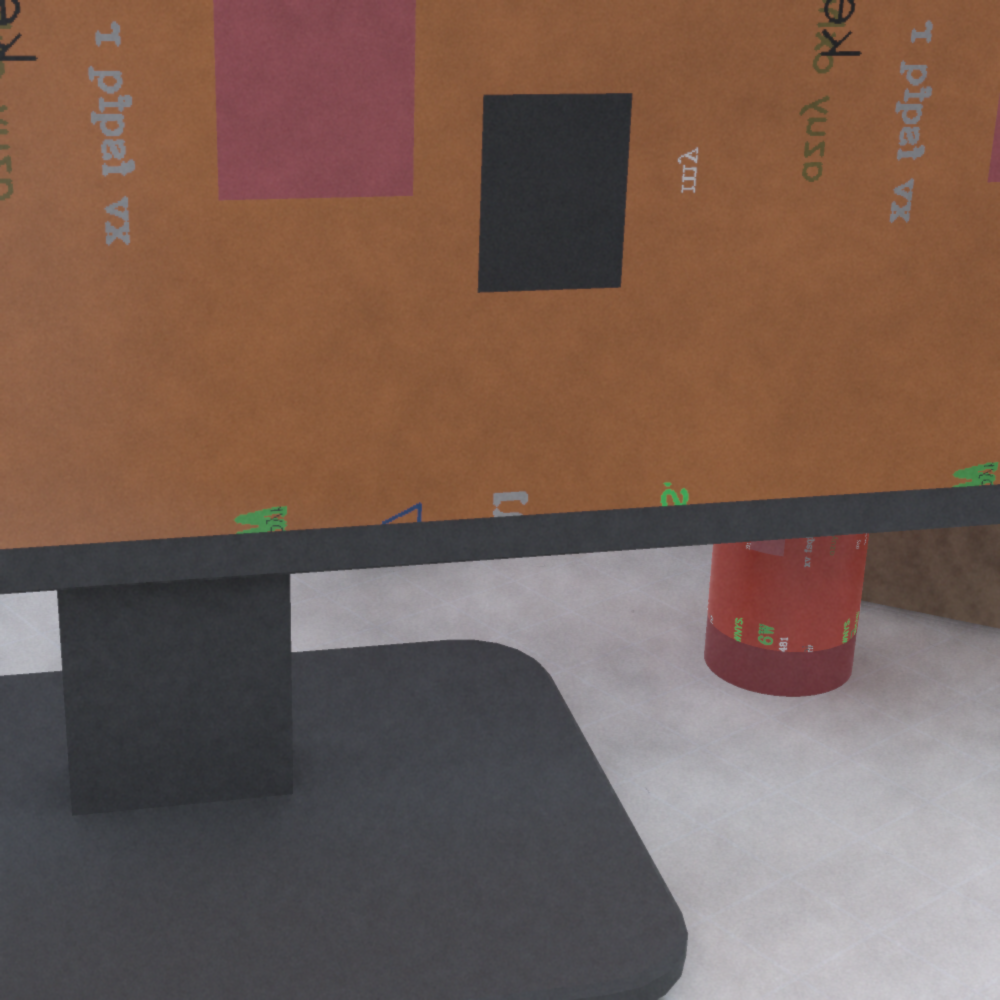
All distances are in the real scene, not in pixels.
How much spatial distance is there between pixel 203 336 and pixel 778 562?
0.198m

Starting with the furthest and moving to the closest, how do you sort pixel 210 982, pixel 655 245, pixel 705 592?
pixel 705 592 > pixel 655 245 > pixel 210 982

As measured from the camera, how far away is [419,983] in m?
0.396

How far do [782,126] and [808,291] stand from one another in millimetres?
41

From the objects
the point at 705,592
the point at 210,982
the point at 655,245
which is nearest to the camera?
the point at 210,982

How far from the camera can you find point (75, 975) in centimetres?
39.5

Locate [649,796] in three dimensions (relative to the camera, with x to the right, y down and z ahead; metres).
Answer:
(0.040, 0.079, 0.489)

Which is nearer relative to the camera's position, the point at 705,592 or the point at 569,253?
the point at 569,253

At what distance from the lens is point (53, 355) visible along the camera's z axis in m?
0.397

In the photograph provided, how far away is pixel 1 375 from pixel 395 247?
0.090m

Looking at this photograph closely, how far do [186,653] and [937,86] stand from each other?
222 millimetres

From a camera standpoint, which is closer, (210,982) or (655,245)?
(210,982)

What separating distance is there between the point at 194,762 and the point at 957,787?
206mm

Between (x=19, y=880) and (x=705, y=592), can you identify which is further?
(x=705, y=592)

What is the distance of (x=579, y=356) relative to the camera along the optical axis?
1.399 feet

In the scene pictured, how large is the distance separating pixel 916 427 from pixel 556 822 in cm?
13.3

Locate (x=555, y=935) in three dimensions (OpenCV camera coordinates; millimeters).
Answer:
(13, 99, 414)

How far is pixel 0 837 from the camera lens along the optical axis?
443 mm

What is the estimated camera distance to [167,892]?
424 millimetres

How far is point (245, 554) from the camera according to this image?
0.426 meters

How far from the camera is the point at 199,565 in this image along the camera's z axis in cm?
42.5

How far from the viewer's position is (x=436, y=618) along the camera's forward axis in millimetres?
583

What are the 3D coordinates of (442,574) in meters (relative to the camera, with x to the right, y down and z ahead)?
(-0.019, 0.025, 0.613)
